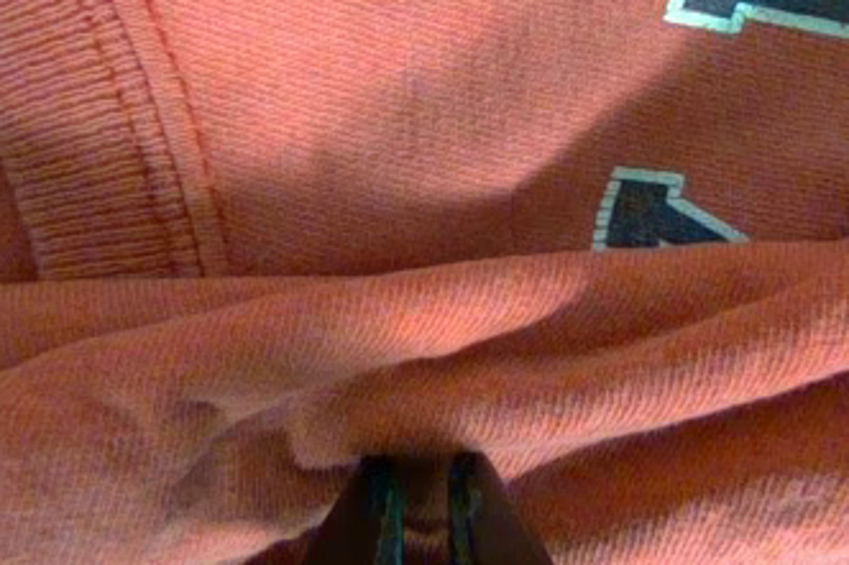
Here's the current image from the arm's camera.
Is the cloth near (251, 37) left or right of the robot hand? left
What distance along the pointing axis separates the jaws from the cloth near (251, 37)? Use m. 0.017
